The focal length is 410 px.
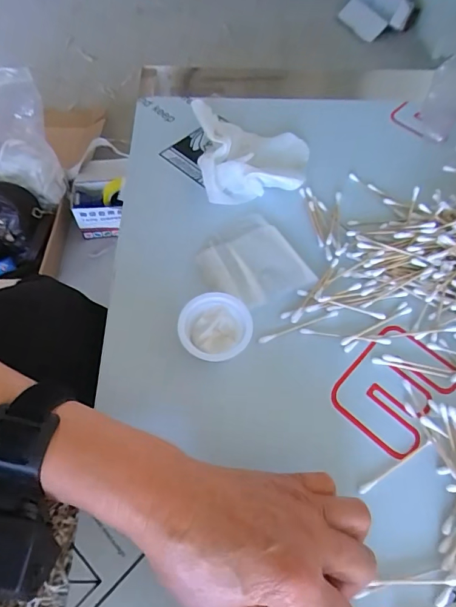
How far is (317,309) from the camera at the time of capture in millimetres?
339

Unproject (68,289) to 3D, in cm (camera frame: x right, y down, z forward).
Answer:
(-13.6, -1.2, 35.1)

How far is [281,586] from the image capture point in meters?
0.192

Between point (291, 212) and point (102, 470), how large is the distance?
29.5 centimetres

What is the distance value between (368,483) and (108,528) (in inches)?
6.88

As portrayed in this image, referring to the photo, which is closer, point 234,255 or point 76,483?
point 76,483

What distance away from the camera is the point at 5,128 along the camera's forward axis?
30.60 inches

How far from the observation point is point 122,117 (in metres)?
1.182

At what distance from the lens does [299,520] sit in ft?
0.720

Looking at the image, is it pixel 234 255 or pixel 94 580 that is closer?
pixel 94 580

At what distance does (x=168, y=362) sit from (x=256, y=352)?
69 mm

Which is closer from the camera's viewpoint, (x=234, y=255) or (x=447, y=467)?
(x=447, y=467)

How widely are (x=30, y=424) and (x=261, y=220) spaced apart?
253mm

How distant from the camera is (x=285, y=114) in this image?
1.614 ft

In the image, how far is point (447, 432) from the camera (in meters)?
0.290

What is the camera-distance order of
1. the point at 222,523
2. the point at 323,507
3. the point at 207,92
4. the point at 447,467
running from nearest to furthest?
the point at 222,523 < the point at 323,507 < the point at 447,467 < the point at 207,92

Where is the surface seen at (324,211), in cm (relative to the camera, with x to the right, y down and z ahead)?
(9.2, -8.8, 39.3)

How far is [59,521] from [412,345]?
0.581 meters

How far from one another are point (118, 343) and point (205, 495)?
16.0cm

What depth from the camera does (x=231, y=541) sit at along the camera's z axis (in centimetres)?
20.1

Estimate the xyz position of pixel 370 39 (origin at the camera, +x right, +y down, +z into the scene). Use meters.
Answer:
(0.478, -0.883, 1.376)

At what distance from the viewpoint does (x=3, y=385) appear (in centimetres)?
23.1

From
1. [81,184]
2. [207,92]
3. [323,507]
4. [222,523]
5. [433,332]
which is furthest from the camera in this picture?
[81,184]
